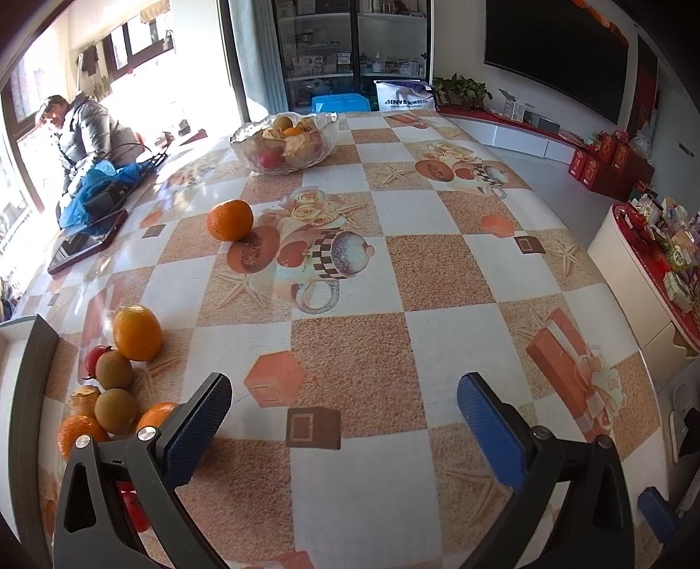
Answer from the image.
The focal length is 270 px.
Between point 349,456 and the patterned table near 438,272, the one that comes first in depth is point 349,456.
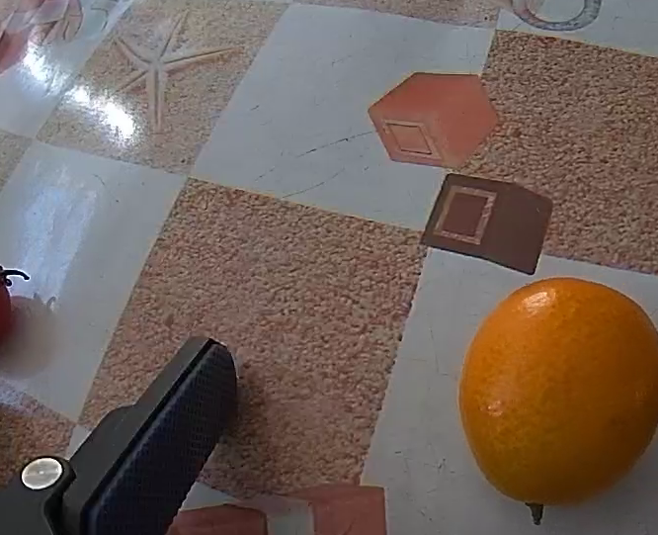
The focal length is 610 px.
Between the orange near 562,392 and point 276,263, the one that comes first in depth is the orange near 562,392.
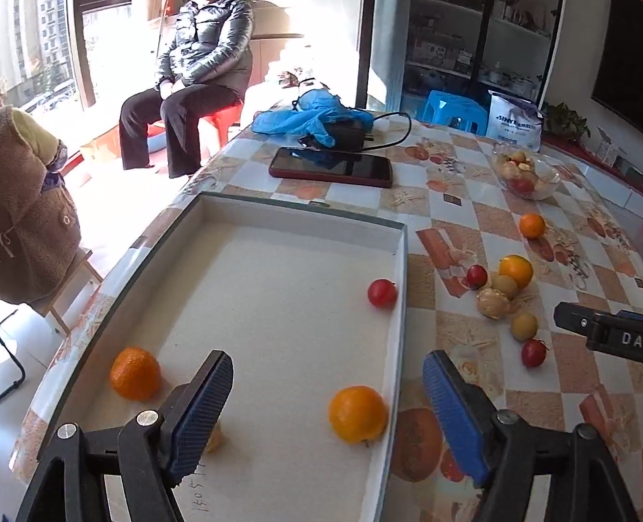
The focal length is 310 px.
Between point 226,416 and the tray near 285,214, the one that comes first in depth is point 226,416.
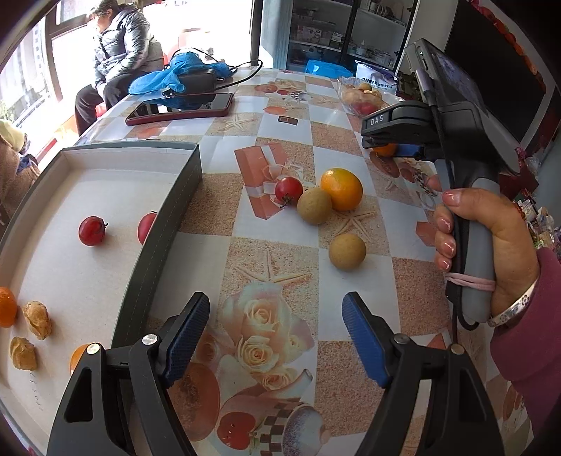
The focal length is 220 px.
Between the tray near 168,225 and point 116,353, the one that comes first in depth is point 116,353.
